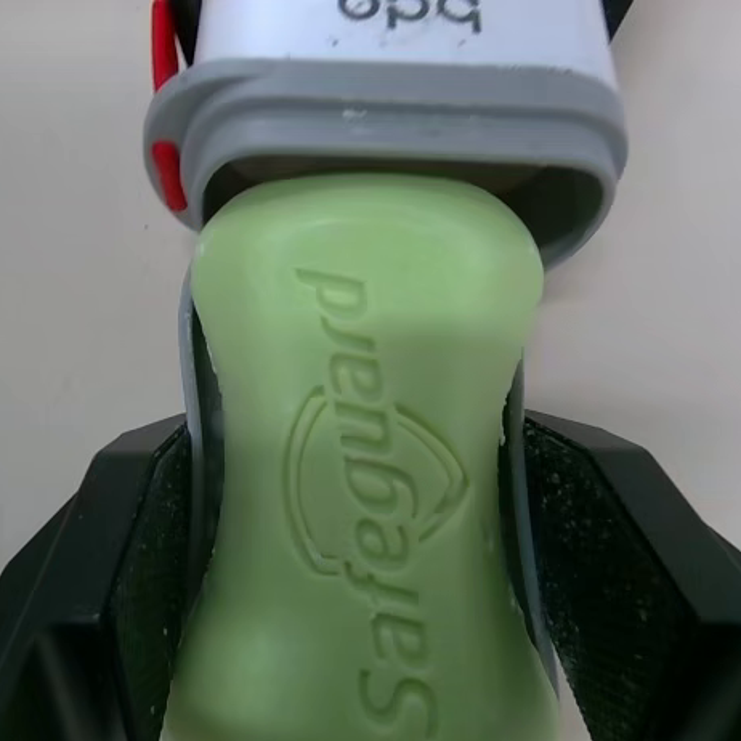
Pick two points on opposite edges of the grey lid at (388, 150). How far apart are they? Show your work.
Real size ≈ 6.0 cm
Edges: (147, 126), (619, 173)
Size in pixels = √((619 - 147)² + (173 - 126)²) = 474 px
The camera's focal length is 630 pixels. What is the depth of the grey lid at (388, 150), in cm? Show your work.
Depth = focal length · real size / size in pixels = 630 · 6.0 / 474 = 8.0 cm
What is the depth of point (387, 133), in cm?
7.7
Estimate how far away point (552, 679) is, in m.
0.082
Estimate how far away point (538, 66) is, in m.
0.074
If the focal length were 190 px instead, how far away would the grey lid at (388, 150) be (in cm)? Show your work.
Depth = focal length · real size / size in pixels = 190 · 6.0 / 474 = 2.4 cm
